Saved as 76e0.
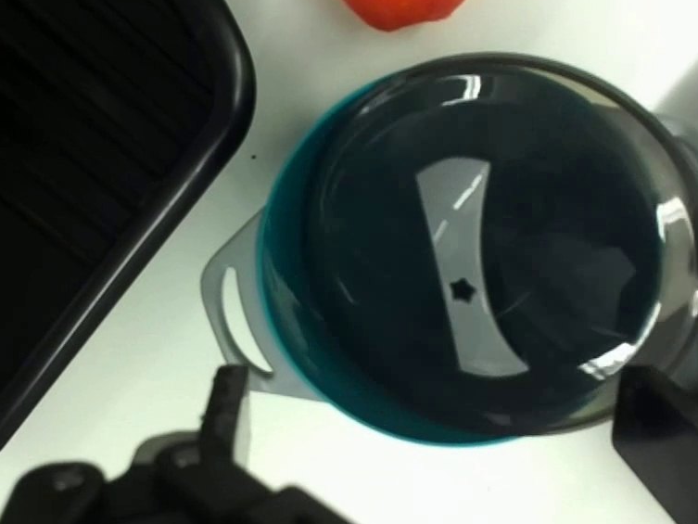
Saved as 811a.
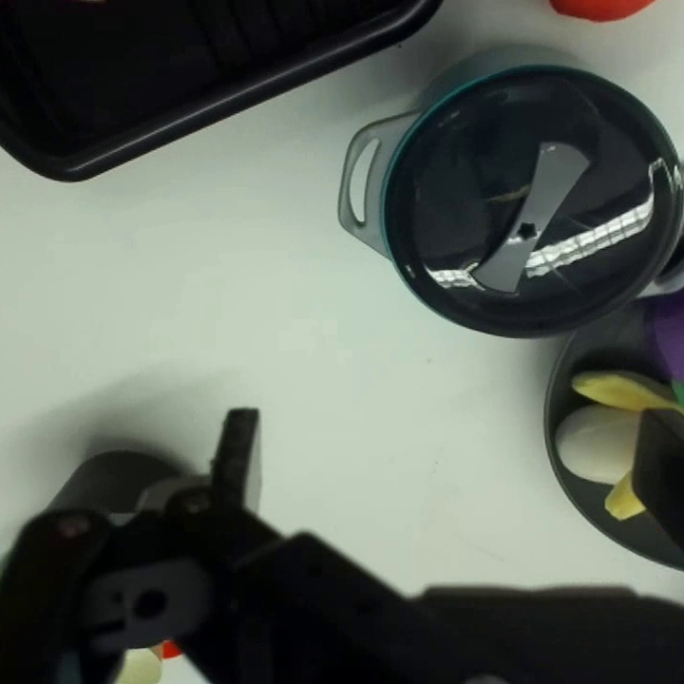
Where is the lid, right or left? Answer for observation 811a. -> Right
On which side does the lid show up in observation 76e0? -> Right
